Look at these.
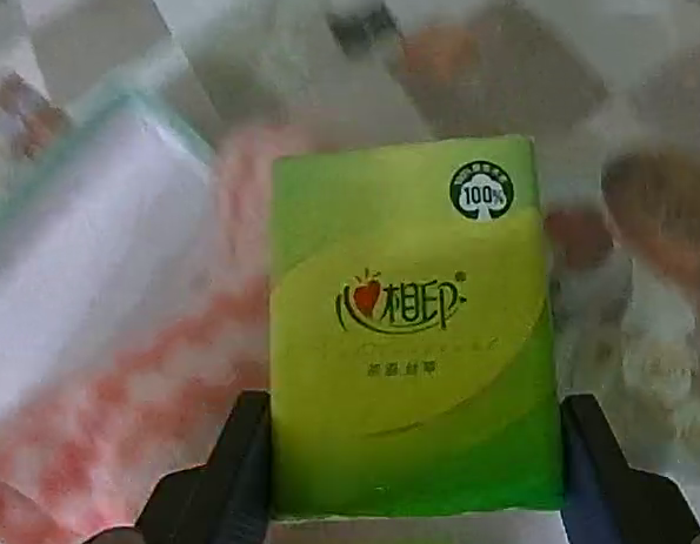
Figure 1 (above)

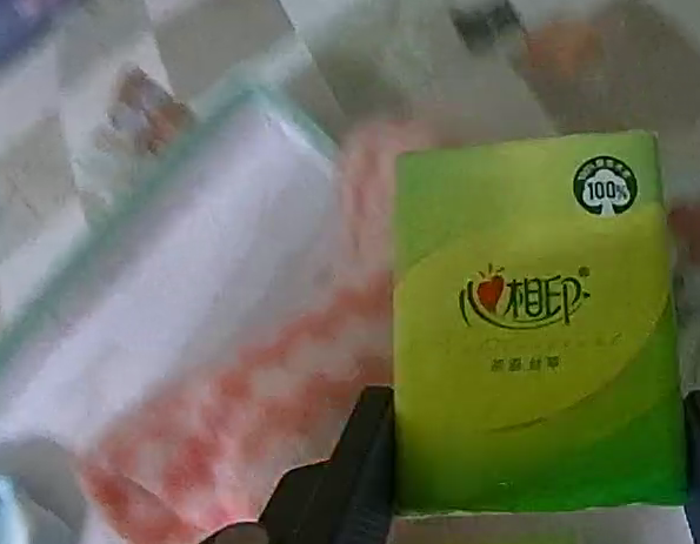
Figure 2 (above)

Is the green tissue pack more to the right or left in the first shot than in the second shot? Left.
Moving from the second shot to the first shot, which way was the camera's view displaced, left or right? Right.
